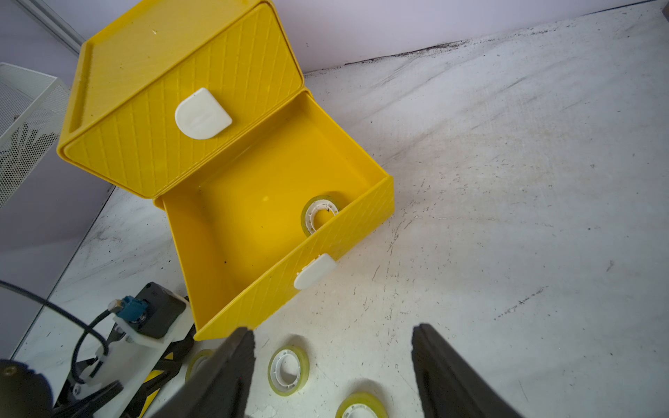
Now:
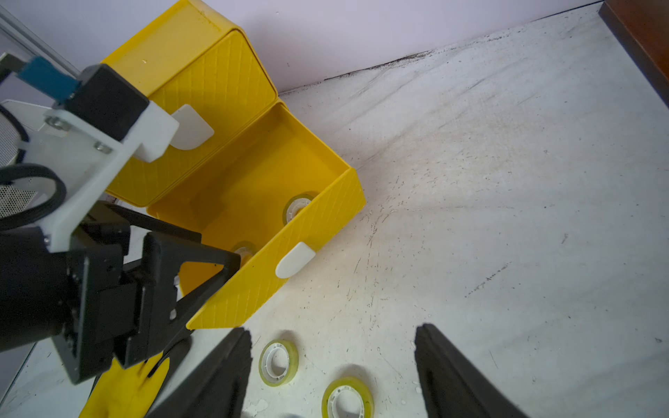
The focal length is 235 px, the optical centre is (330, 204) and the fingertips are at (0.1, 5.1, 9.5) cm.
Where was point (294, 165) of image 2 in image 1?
[314, 160]
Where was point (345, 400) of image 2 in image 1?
[360, 417]
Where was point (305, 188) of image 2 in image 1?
[327, 189]
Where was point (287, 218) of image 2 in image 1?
[306, 220]
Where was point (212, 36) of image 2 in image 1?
[237, 8]
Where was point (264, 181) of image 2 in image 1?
[280, 176]
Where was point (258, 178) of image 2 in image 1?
[273, 172]
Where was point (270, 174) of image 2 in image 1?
[287, 169]
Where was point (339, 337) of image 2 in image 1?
[354, 349]
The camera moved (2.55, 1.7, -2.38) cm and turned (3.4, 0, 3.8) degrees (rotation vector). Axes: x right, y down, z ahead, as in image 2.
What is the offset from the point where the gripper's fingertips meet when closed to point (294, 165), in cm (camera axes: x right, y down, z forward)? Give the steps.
Match in image 1: (314, 160)
Lens distortion: small
With the camera's turn undone = (314, 160) rotated by (-3.4, 0, -3.8) degrees = (312, 175)
Shift in x = 312 - 294 = 18 px
Pixels from centre = 312 - 330 = -18 px
Depth = (focal length * move right - pixels from centre * move ahead) / shift = (235 * 2.55 - (-18) * (-2.38)) / 18 = (599.25 - 42.84) / 18 = 556.41 / 18 = 30.9 cm
Right of the camera ≈ -4.8 cm
Down from the camera ≈ -4.7 cm
Offset = (right, down, depth) - fingertips = (-4.8, -4.7, 30.9) - (0.1, 5.1, 9.5) = (-4.9, -9.8, 21.4) cm
Between the fingers? no
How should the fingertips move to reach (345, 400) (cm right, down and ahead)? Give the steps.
Match in image 1: (360, 417)
Lens distortion: small
With the camera's turn undone = (360, 417) rotated by (-3.4, 0, -3.8) degrees = (377, 441)
Shift in y = 441 - 400 = 41 px
Pixels from centre = 441 - 204 = 237 px
Depth = (focal length * move down - pixels from centre * move ahead) / shift = (235 * 1.7 - 237 * (-2.38)) / 41 = (399.5 - (-564.06)) / 41 = 963.56 / 41 = 23.5 cm
Right of the camera ≈ 1.5 cm
Down from the camera ≈ 18.4 cm
Offset = (right, down, depth) - fingertips = (1.5, 18.4, 23.5) - (0.1, 5.1, 9.5) = (1.4, 13.3, 14.0) cm
Between the fingers? no
